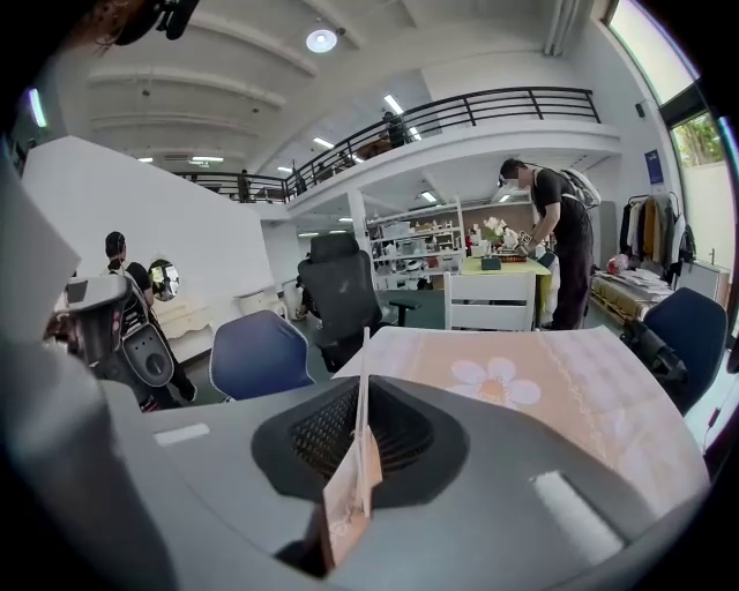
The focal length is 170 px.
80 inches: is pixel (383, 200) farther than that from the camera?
yes
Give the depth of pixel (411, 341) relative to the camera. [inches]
about 18.4 inches
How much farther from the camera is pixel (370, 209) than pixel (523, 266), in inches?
about 193.3 inches
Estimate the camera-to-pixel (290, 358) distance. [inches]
about 29.9 inches
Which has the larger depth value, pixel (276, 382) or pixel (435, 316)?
pixel (435, 316)
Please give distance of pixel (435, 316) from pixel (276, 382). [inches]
about 90.1 inches
